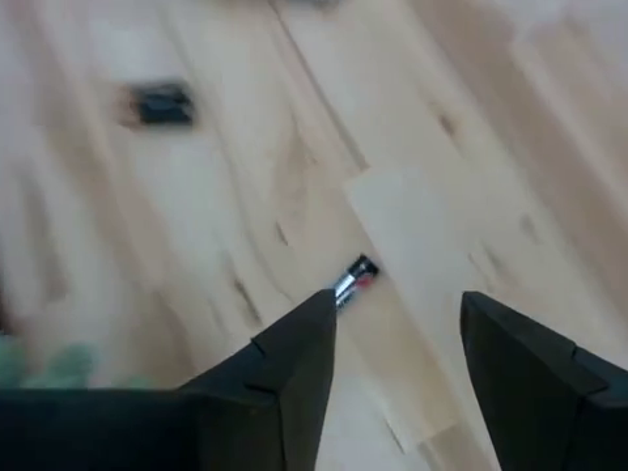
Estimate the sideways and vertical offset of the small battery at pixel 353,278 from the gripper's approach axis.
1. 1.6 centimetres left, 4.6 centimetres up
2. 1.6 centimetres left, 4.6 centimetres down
2. 1.6 centimetres left, 4.6 centimetres down
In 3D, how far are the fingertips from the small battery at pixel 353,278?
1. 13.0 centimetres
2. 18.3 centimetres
1. 13.0 centimetres
